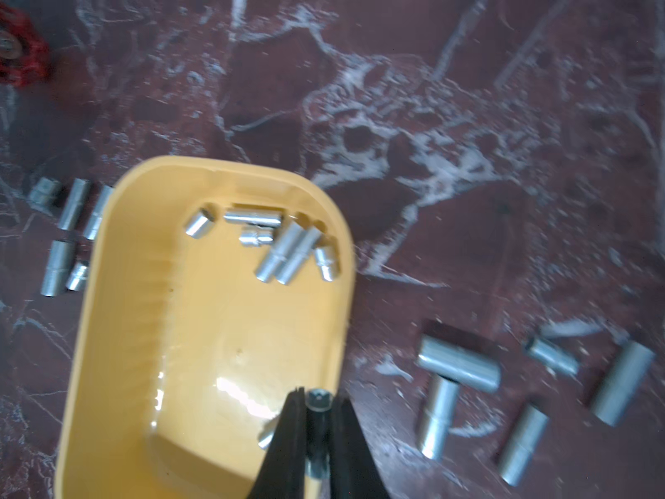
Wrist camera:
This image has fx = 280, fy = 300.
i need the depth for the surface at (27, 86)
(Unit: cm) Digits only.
26.7

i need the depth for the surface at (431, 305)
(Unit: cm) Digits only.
20.2

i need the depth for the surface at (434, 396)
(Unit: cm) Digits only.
18.8

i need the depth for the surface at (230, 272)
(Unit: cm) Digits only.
22.2

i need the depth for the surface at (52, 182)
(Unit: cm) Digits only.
24.4

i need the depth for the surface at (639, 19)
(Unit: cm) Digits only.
18.8

